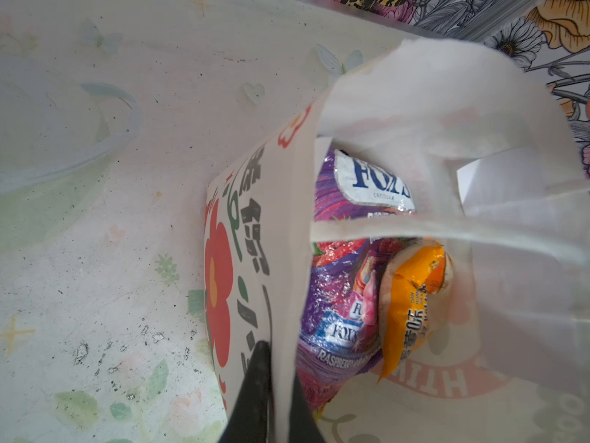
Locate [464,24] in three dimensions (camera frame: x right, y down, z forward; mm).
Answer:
(408, -446, 629)

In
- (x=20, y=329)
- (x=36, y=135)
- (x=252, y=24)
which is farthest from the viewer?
(x=252, y=24)

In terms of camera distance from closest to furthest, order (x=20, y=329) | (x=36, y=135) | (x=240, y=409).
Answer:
(x=240, y=409) < (x=20, y=329) < (x=36, y=135)

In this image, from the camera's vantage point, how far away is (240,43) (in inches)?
14.20

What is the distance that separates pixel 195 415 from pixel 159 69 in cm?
39.2

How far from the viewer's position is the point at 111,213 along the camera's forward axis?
0.258m

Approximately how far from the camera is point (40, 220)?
0.229 metres

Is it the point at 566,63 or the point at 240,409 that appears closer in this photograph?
the point at 240,409

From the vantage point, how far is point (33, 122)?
234mm

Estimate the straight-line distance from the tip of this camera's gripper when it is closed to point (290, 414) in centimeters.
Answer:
3.3

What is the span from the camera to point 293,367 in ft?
0.250

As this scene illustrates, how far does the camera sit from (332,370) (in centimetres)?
14.5

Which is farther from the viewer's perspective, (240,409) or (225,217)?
(225,217)

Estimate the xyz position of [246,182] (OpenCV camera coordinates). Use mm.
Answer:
(-24, -18, 120)

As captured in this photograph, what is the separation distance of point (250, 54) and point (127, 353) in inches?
15.73

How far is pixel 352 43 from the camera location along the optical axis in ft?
1.547

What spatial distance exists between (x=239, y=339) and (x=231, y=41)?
387 mm

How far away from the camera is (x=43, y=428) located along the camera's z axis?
21.5 cm

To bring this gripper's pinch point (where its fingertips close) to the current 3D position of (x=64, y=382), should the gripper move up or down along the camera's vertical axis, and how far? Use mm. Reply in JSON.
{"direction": "down", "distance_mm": 98}

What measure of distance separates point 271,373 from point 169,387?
0.846 feet

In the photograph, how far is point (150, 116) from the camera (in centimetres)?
28.9

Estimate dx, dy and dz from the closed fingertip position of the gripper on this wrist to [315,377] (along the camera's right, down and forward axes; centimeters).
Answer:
(2.0, 3.3, 4.8)

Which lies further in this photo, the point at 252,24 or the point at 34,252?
the point at 252,24

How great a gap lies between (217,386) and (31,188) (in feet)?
0.921

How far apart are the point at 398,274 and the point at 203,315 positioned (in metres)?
0.229

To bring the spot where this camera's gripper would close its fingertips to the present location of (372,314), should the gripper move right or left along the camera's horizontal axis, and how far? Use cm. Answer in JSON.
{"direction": "right", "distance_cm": 5.5}

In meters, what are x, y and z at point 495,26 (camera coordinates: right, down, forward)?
(0.459, -0.421, 0.607)
